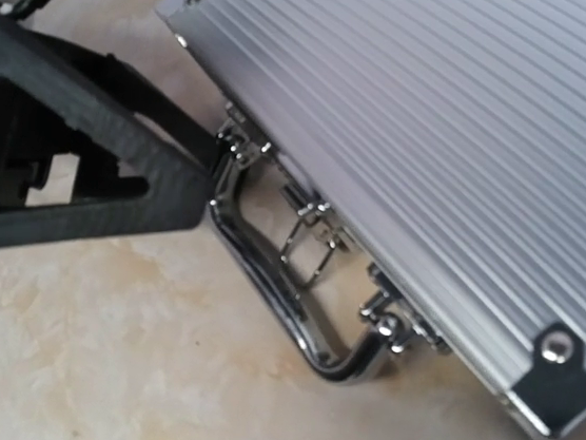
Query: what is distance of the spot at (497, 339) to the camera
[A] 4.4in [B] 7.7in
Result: A
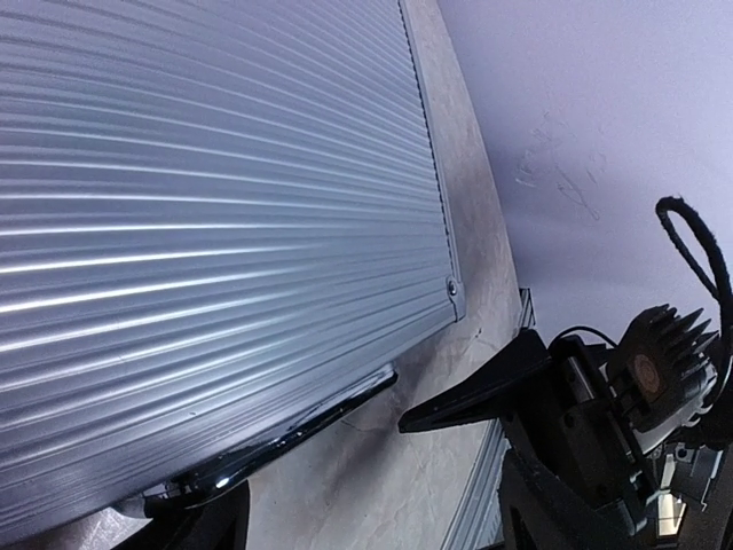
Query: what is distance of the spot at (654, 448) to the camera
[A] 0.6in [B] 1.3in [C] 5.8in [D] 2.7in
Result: C
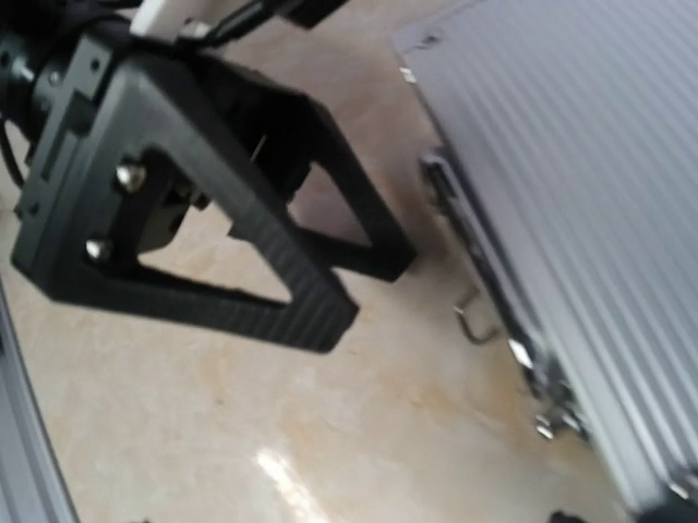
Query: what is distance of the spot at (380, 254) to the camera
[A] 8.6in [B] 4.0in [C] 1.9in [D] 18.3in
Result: A
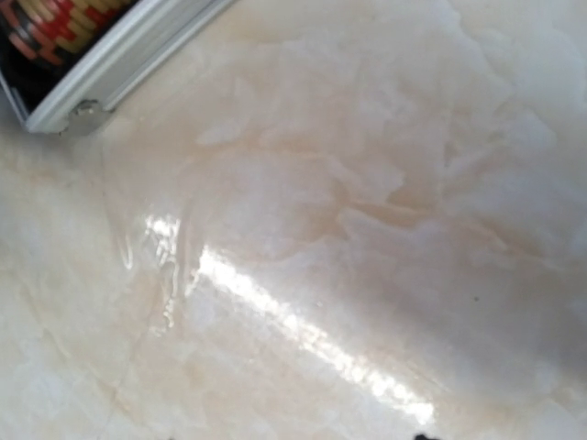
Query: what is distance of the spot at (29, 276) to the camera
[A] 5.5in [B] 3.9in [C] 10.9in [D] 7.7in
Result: D
